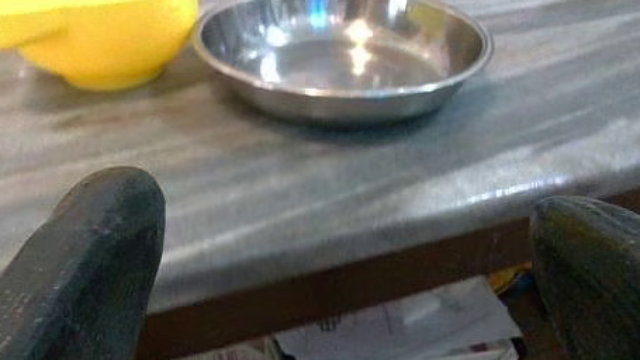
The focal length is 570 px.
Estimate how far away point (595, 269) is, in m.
0.080
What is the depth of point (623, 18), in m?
0.433
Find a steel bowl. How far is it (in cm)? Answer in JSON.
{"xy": [341, 48], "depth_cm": 35.1}
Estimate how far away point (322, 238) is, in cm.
22.2
